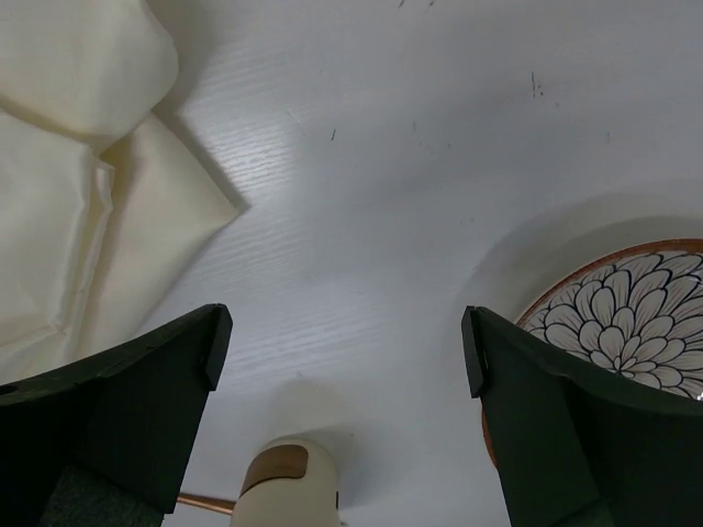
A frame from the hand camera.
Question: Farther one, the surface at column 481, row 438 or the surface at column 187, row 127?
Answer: The surface at column 481, row 438

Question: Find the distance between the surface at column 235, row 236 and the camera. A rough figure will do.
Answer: 26 cm

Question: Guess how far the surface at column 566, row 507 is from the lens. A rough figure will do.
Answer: 8 cm

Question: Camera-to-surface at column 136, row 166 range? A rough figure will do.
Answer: 23 cm

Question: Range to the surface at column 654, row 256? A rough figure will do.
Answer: 25 cm

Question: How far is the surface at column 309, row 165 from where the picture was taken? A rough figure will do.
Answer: 25 cm

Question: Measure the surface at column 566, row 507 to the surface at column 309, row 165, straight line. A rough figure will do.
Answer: 21 cm

